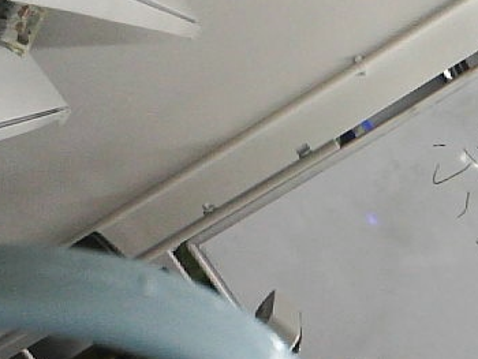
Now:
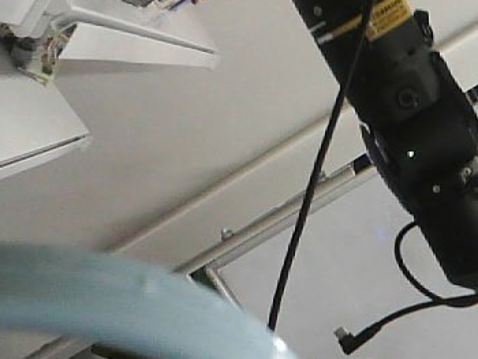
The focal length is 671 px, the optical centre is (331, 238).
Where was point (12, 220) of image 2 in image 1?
out of view
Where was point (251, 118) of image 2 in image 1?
[235, 92]
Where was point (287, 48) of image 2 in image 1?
[271, 20]
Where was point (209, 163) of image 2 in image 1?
[192, 138]
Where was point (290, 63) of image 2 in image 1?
[274, 36]
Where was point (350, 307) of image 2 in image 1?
[334, 283]
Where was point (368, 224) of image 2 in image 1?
[352, 199]
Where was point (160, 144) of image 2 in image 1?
[142, 118]
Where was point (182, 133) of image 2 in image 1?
[164, 107]
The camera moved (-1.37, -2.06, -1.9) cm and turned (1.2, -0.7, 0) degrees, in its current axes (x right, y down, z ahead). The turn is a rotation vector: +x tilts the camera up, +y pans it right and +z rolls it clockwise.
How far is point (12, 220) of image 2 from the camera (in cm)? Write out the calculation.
Same point in image 1: out of view, so can't triangulate
Depth by eye ≈ 153.0 cm
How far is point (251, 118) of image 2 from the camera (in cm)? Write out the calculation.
Same point in image 1: (235, 92)
Lens distortion: small
With the camera's turn undone = (235, 92) rotated by (-1.2, 0.7, 0) degrees = (244, 107)
Shift in y = 107 - 118 = -11 px
Pixels from centre = 107 - 238 = -131 px
Depth = (focal length × move down - pixels from centre × move ahead) / shift = (671 × (-2.06) - (-131) × (-1.9)) / (-11) = (-1382.26 - 248.9) / (-11) = -1631.16 / (-11) = 148.3 cm
